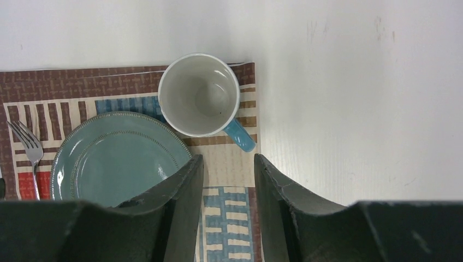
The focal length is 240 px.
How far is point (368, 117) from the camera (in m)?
0.326
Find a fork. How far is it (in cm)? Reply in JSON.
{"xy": [24, 135], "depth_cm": 34.9}
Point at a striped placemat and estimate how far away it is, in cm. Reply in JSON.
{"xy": [50, 98], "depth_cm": 34.5}
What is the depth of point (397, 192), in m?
0.331
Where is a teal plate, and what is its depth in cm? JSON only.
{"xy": [123, 152], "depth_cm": 33.9}
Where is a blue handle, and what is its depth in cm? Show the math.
Pixel: (235, 130)
Edge pixels: (229, 124), (253, 149)
Apparent size = sqrt((253 - 229)**2 + (149 - 124)**2) = 35 px
Physical size ~ 3.8 cm
Distance from the camera = focal length * physical size / apparent size = 240 * 3.8 / 35 = 26.1 cm
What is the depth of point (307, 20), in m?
0.322
